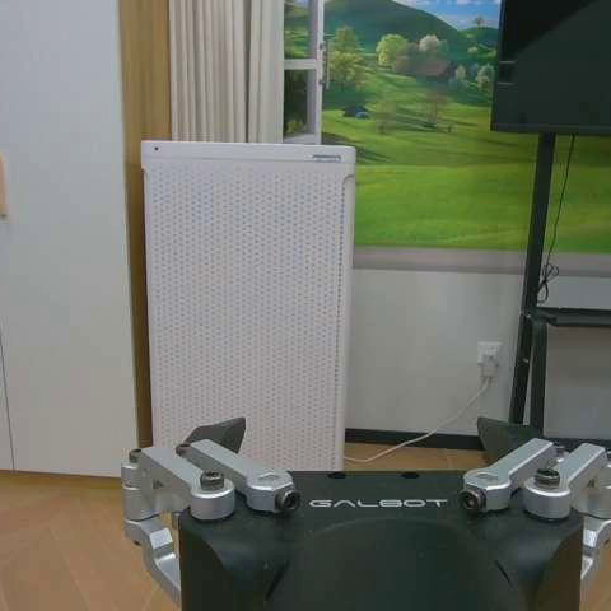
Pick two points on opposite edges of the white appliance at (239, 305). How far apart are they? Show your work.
Actual span ≈ 54.7 cm
Opposite edges: (148, 304), (349, 307)
Apparent span = √((349 - 148)² + (307 - 304)²) = 201 px
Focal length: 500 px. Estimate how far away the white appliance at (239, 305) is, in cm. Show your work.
Depth = focal length · actual span / apparent span = 500 · 54.7 / 201 = 136.1 cm
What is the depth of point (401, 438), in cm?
194.0
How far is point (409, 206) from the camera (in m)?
1.771
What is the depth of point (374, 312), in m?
1.858
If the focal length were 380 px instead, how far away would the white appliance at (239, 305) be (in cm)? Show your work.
Depth = focal length · actual span / apparent span = 380 · 54.7 / 201 = 103.4 cm
